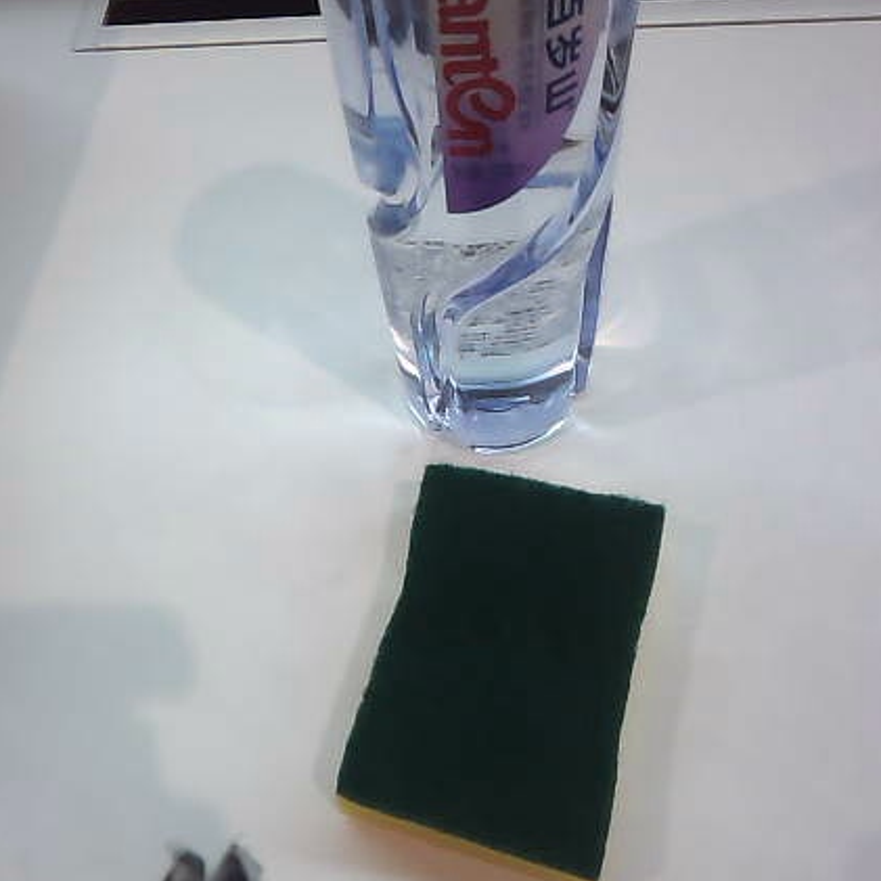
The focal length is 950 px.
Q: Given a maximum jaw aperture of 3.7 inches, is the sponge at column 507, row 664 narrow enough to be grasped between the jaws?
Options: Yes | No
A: Yes
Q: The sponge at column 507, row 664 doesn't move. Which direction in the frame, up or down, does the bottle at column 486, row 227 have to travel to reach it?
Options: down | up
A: down
